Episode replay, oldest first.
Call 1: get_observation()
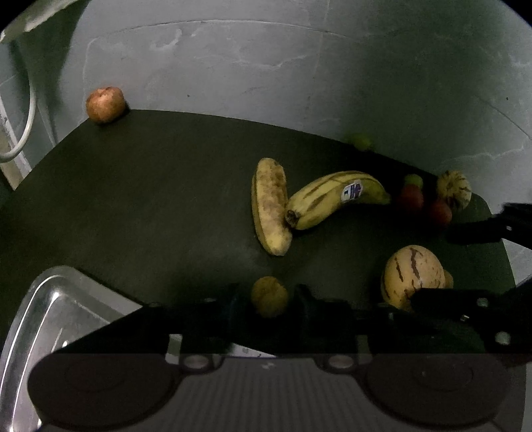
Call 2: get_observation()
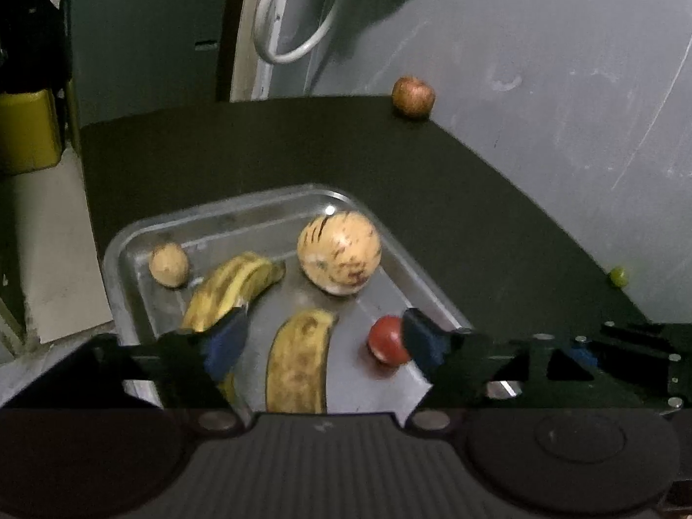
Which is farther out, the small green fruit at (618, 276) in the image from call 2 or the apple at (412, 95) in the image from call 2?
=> The apple.
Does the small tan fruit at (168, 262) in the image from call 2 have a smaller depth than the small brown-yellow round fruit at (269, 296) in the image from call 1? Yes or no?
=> No.
